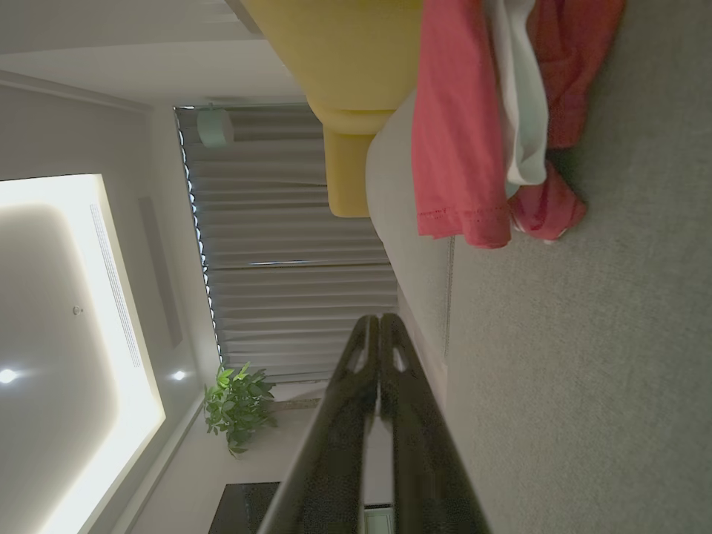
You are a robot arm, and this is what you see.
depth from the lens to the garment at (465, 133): 0.18 metres.
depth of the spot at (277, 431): 3.50 metres.
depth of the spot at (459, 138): 0.19 metres.
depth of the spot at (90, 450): 2.62 metres.
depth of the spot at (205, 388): 4.37 metres.
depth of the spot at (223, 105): 3.40 metres.
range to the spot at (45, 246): 2.41 metres.
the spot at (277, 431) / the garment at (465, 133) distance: 3.81 metres.
